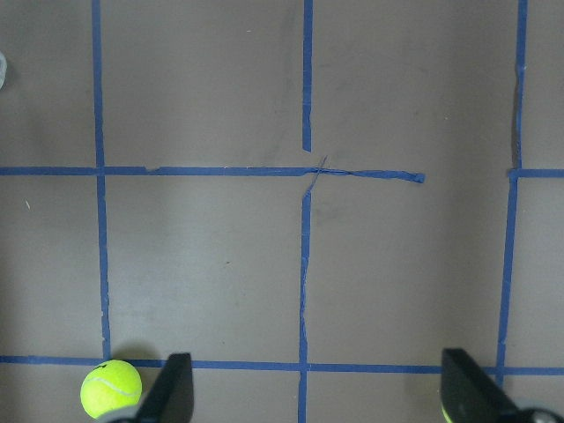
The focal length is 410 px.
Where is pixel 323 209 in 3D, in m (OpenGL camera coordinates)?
(0.047, 0.004, -0.476)

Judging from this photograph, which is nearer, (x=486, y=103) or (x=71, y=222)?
(x=486, y=103)

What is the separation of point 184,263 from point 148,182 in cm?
10.4

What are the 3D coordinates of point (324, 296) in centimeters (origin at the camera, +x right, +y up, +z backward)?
(5.0, -10.0, -48.8)

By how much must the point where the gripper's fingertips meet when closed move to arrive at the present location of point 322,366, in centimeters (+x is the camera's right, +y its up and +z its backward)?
(3.5, -12.9, -33.7)

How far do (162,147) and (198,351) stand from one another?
249 millimetres

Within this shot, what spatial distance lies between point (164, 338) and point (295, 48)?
0.376m

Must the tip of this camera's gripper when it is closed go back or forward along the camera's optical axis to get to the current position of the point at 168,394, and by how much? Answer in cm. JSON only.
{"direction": "back", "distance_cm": 4.2}

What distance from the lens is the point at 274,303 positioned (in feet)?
1.610

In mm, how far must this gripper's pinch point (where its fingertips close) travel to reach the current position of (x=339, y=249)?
325

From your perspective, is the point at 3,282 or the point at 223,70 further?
the point at 3,282

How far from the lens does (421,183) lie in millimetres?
469

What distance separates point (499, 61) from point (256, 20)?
0.273 m

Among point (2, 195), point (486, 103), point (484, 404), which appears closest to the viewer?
point (484, 404)

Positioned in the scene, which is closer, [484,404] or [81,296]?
[484,404]

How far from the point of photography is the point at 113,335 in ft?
1.647

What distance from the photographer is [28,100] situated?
475mm

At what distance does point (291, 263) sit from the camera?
19.09 inches

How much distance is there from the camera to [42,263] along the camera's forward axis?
495mm

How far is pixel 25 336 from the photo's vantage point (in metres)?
0.506

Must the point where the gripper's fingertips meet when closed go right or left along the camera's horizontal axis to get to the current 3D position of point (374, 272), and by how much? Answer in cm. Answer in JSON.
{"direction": "right", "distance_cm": 9.6}

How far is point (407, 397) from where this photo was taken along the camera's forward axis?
0.498 meters

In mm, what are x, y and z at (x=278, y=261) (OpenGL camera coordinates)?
(-5, -57, -485)

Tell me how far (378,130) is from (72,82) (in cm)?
35.6

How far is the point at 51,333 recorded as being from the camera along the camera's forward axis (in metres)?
0.505

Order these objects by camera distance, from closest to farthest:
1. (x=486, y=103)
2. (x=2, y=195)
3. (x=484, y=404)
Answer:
(x=484, y=404), (x=486, y=103), (x=2, y=195)

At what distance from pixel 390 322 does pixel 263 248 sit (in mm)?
176
